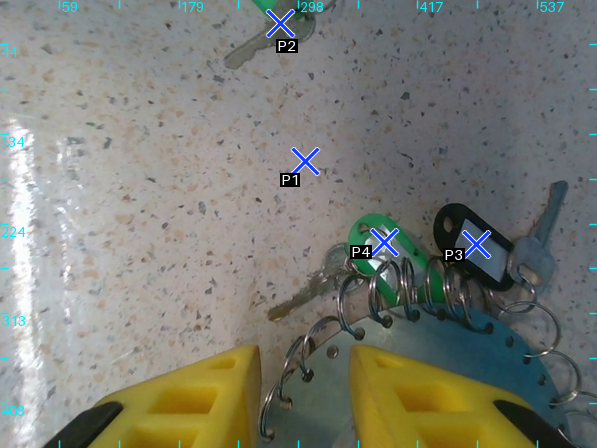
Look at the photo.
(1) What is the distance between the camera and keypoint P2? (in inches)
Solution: 5.4
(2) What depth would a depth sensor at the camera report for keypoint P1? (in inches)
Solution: 5.4
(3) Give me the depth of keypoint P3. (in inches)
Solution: 5.7
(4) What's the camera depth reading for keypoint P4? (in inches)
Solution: 5.4
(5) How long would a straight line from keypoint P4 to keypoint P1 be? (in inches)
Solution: 1.7
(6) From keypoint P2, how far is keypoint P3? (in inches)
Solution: 4.5
